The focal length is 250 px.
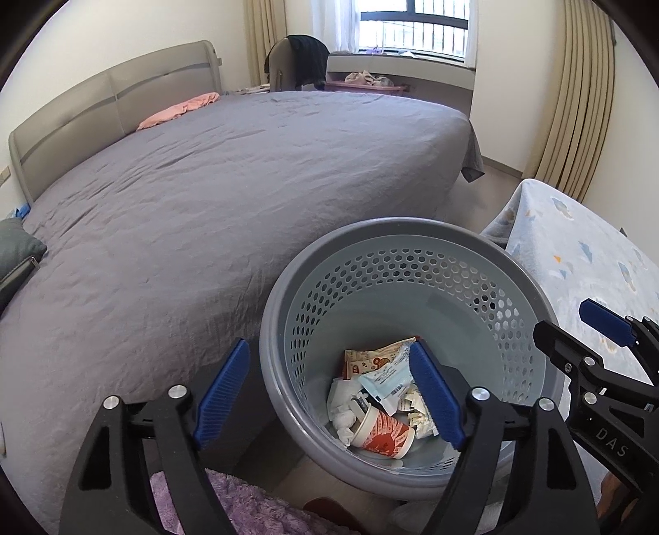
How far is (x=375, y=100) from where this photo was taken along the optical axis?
0.82 meters

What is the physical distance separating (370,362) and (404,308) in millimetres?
96

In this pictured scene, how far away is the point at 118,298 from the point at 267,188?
222 millimetres

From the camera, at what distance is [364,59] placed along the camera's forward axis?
166.1 centimetres

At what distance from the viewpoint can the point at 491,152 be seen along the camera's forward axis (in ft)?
4.92

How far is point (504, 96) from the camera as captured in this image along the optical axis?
3.694 ft

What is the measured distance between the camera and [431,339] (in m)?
0.36

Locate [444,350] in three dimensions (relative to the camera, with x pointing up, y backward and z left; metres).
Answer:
(-0.113, -0.349, -0.175)

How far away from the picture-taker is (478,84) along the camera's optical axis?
1193mm

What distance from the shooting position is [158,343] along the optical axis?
0.17 meters

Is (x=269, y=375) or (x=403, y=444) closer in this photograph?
(x=269, y=375)

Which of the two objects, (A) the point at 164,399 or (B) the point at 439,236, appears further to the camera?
(B) the point at 439,236

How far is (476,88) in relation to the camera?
1.23m

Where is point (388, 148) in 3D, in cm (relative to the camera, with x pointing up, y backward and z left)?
(24.0, -42.5, -10.9)

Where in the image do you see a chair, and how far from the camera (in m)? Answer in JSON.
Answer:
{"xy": [279, 67], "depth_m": 1.328}

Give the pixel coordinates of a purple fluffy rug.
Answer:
[247, 506]

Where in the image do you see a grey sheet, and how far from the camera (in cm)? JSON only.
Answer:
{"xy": [206, 185], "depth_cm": 32.1}

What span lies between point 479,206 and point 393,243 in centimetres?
120.8

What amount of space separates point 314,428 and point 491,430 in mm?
104

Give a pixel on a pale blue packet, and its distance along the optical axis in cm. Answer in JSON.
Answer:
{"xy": [387, 381], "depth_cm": 33.0}

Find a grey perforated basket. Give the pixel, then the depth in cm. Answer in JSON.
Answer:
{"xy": [412, 235], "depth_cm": 27.5}

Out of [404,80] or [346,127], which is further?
[404,80]
